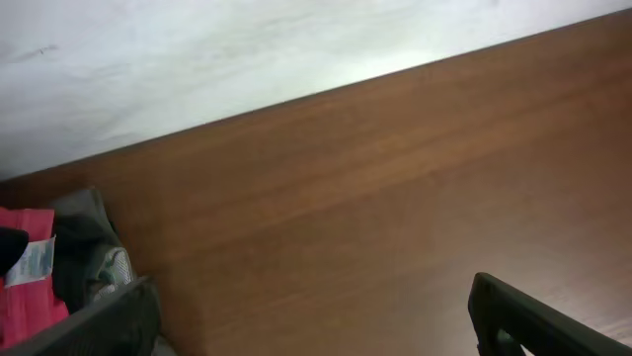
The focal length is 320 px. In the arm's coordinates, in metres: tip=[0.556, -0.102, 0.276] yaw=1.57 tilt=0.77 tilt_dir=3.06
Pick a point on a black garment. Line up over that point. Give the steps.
Black garment: pixel (18, 240)
Where the gripper would land: (297, 284)
Error right in the image ~ -0.226 m
Error up in the image ~ 0.032 m
Image right, in the arm's axes = (cos(yaw), sin(yaw)) = (cos(1.57), sin(1.57)) = (0.001, 1.000)
Image up, in the arm's axes = (-sin(yaw), cos(yaw)) = (-1.000, 0.001)
Move = error right * image right + error up * image up = -0.226 * (0.001, 1.000) + 0.032 * (-1.000, 0.001) = (-0.032, -0.226) m
Target = tip + move = (0.556, -0.102) + (-0.032, -0.226) = (0.524, -0.328) m
Distance to move = sqrt((-0.032)**2 + (-0.226)**2) = 0.228 m
Already lined up (within 0.02 m)? 0.228 >= 0.02, so no
